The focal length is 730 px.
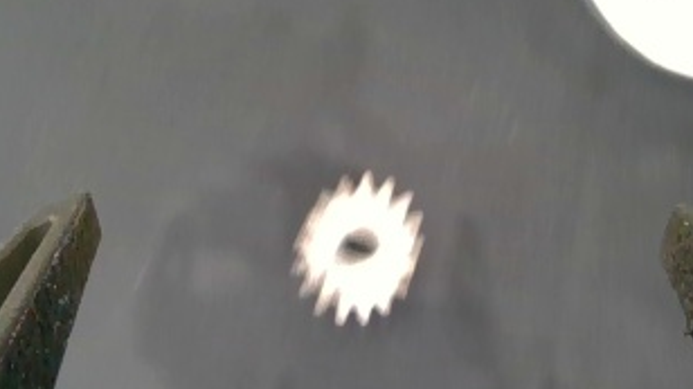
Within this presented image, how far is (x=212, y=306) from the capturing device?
0.907ft

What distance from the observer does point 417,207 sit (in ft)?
0.934

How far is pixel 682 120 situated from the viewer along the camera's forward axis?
0.297 meters

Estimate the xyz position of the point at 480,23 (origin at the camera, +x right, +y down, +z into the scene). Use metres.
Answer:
(0.051, -0.065, 0.285)

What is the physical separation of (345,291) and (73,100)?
0.122 meters

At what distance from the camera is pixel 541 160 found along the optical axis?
0.290 m

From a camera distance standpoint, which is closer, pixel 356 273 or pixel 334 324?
pixel 356 273

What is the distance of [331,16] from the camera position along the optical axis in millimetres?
278

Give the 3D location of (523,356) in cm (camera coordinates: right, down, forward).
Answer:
(7.1, 6.5, 29.3)

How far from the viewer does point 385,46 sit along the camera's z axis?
28.1cm

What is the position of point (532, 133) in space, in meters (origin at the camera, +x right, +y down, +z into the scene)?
(0.072, -0.023, 0.289)

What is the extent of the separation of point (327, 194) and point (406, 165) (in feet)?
0.106

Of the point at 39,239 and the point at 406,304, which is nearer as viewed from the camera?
the point at 39,239

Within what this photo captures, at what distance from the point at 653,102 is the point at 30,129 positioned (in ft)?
0.784

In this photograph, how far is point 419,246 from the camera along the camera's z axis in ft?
0.935

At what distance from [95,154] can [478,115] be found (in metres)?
0.145

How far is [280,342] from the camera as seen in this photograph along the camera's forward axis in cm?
28.0

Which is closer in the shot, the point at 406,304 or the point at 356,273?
the point at 356,273

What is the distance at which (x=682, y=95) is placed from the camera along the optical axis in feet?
0.971

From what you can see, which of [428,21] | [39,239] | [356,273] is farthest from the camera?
[428,21]

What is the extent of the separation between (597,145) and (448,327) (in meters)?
0.093

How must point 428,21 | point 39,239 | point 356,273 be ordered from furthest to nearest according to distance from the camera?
point 428,21 > point 356,273 > point 39,239

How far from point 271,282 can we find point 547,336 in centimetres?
11.3
